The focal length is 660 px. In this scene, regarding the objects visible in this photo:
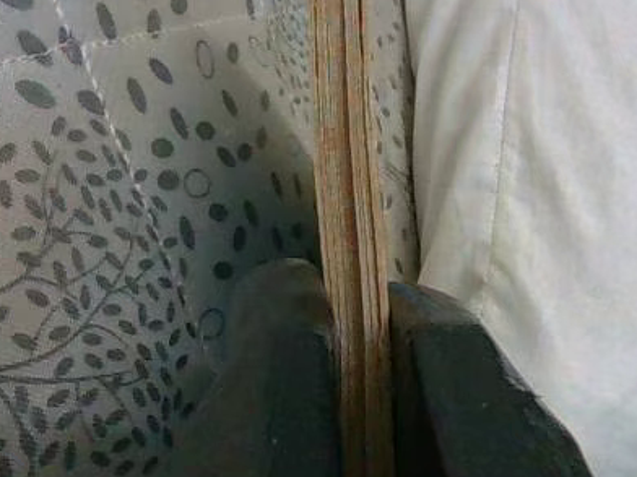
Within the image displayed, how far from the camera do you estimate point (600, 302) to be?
0.819 ft

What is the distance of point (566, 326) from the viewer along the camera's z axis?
9.85 inches

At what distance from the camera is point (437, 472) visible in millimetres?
60

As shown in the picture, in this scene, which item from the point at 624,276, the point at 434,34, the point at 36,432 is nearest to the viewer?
the point at 36,432

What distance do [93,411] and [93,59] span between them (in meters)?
0.066

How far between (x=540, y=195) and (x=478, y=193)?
0.030 m

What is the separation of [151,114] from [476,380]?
0.097 meters

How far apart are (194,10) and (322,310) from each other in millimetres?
107

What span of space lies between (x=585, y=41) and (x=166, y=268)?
237 mm

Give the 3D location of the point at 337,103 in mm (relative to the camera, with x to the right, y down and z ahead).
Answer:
(3, -22, 106)

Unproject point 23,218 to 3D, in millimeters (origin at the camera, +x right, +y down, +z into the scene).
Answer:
(-48, -3, 107)

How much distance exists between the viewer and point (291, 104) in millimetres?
199

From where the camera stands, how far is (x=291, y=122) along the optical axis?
0.647ft

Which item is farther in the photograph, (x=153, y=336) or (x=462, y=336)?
(x=153, y=336)

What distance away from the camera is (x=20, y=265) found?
10.5cm

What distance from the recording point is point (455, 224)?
11.62 inches

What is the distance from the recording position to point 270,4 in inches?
7.67

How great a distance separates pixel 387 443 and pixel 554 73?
253 millimetres

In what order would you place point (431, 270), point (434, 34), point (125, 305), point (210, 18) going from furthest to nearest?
1. point (434, 34)
2. point (431, 270)
3. point (210, 18)
4. point (125, 305)

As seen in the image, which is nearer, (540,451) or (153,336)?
(540,451)

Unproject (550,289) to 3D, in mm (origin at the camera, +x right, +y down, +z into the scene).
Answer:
(91, 20, 258)

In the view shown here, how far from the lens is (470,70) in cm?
32.7

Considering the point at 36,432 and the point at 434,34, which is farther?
the point at 434,34
